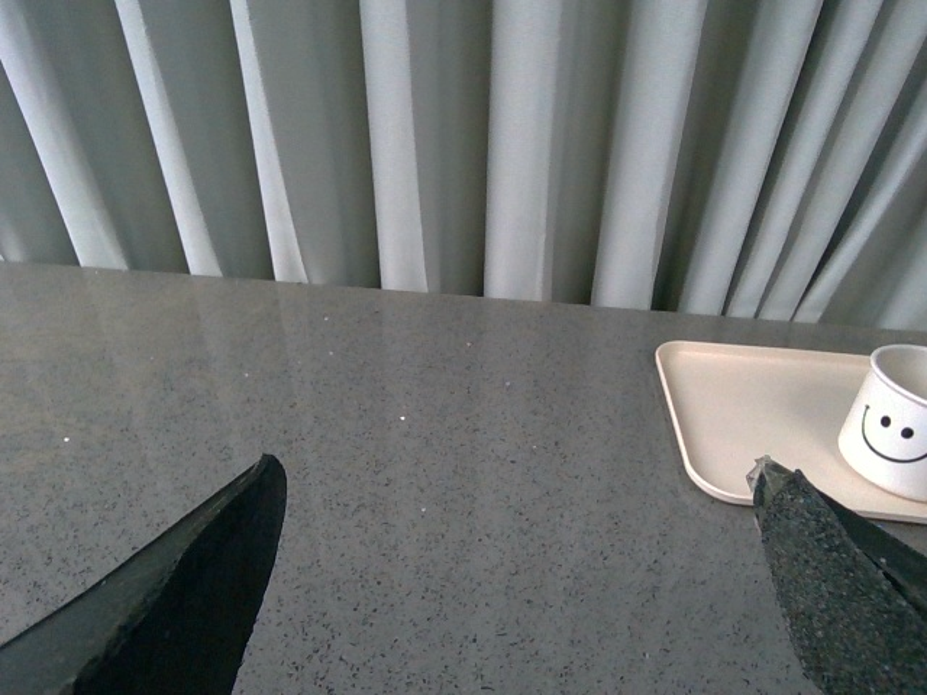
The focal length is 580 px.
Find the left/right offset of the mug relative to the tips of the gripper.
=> Right 296mm.
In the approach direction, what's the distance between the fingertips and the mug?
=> 252mm.
